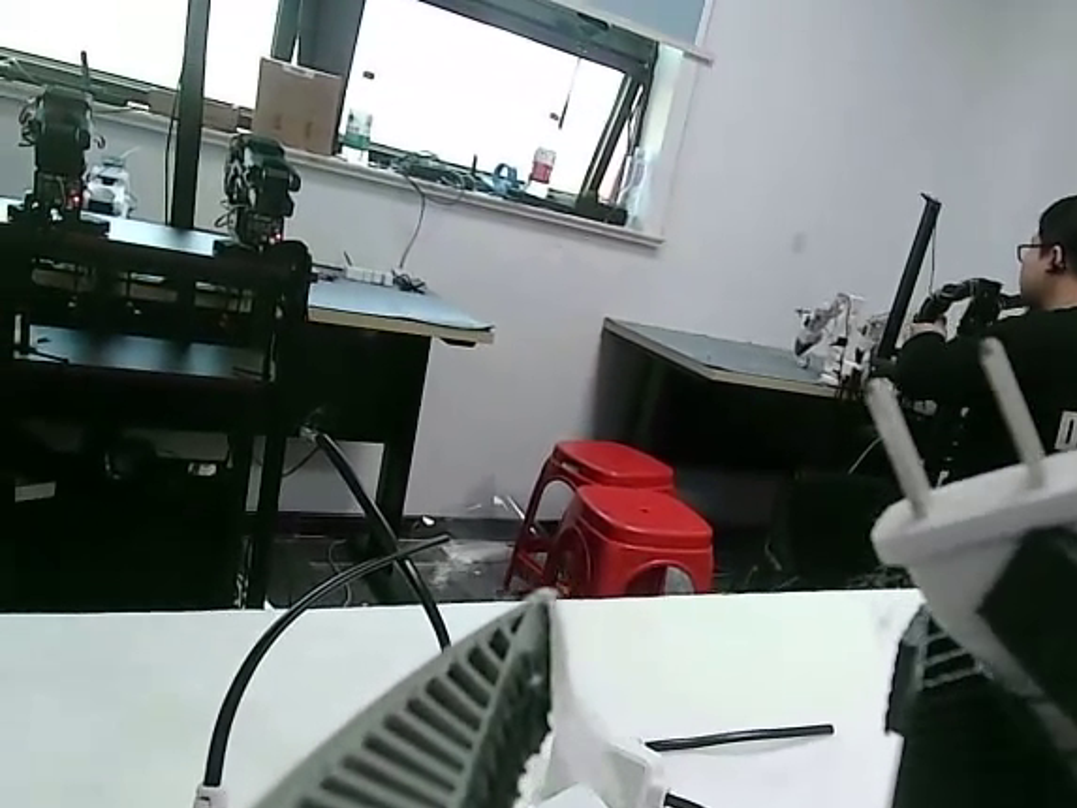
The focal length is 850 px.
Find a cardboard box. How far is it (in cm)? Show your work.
Location: (303, 106)
Opposite edges: (292, 146), (304, 66)
Span in the image = √((304 - 292)² + (146 - 66)²) = 81 px
True span ≈ 11.3 cm
Depth = focal length · true span / span in the image = 850 · 11.3 / 81 = 118.6 cm
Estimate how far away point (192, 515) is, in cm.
105.9
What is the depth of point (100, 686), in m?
0.334
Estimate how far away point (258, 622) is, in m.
0.395
